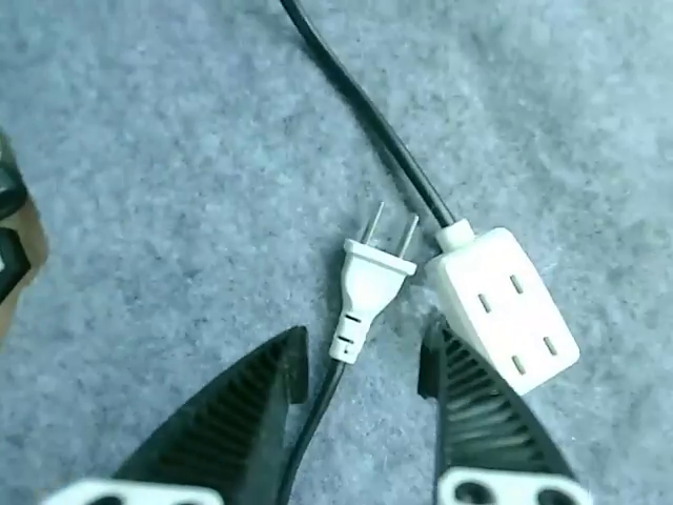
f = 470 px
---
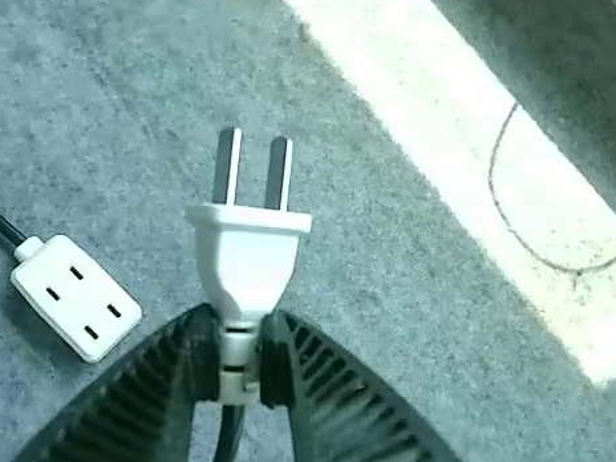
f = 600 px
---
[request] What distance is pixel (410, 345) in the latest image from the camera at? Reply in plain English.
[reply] I'd say 29 cm.
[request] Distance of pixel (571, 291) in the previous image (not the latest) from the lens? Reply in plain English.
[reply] 17 cm.
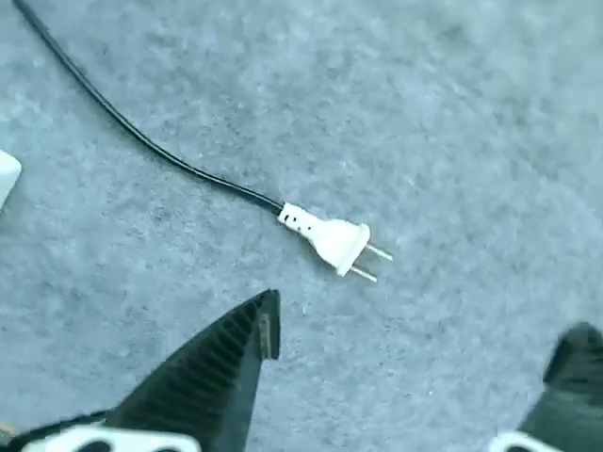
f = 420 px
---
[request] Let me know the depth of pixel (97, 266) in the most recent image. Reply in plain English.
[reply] Estimated at 19 cm.
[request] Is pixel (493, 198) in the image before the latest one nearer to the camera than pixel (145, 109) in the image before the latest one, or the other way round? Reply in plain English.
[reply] Pixel (145, 109) in the image before the latest one, I think.
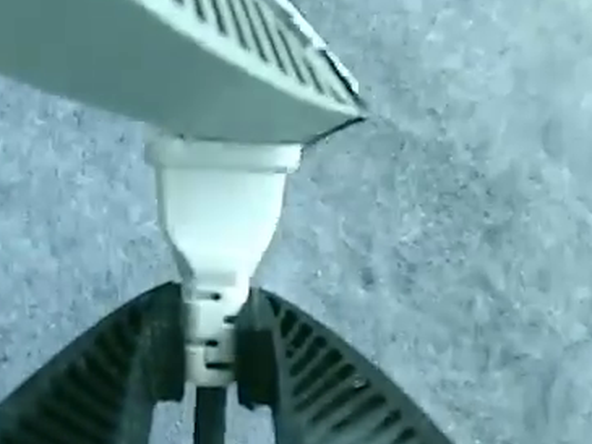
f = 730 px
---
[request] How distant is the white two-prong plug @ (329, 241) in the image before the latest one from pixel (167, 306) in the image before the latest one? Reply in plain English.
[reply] ~8 cm
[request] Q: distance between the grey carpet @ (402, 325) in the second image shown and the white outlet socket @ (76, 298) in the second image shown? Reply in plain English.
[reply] That's roughly 15 cm.
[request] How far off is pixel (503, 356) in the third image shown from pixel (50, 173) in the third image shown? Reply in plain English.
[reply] Approximately 23 cm.
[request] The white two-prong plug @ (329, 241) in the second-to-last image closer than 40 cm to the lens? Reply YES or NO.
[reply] YES
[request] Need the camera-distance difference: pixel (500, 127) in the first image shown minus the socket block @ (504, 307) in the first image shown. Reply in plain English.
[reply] Approximately 2 cm.
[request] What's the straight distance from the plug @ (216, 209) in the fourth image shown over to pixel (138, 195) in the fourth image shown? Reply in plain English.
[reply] Somewhere around 10 cm.
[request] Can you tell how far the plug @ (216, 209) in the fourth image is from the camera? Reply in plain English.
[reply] 11 cm, roughly.
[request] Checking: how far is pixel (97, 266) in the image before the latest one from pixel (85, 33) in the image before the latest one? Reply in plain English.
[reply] Around 10 cm.
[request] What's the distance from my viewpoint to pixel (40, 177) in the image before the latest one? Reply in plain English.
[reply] 18 cm from the camera.
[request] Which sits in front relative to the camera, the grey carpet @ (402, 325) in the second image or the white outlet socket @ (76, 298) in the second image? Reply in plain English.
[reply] The white outlet socket, by the look of it.
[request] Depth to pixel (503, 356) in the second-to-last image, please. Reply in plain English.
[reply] Somewhere near 22 cm.
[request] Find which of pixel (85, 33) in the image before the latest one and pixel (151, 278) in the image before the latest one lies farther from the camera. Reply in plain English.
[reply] The farther one is pixel (151, 278) in the image before the latest one.
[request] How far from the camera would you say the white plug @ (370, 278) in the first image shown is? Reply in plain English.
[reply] It's 15 cm away.
